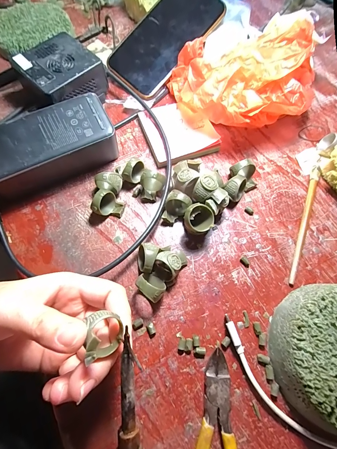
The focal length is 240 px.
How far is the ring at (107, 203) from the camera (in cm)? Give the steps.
Endpoints: (92, 200), (124, 208)
True size ≈ 3.3 cm
Size in pixels = √((124 - 92)² + (208 - 200)²) = 33 px
Depth = focal length · true size / size in pixels = 240 · 3.3 / 33 = 24.0 cm
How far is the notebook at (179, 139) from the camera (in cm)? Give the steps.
Endpoints: (147, 144), (212, 125)
True size ≈ 7.9 cm
Size in pixels = √((212 - 147)² + (144 - 125)²) = 68 px
Depth = focal length · true size / size in pixels = 240 · 7.9 / 68 = 27.9 cm
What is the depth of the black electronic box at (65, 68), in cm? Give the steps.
Endpoints: (11, 65), (104, 66)
True size ≈ 11.0 cm
Size in pixels = √((104 - 11)² + (66 - 65)²) = 93 px
Depth = focal length · true size / size in pixels = 240 · 11.0 / 93 = 28.4 cm
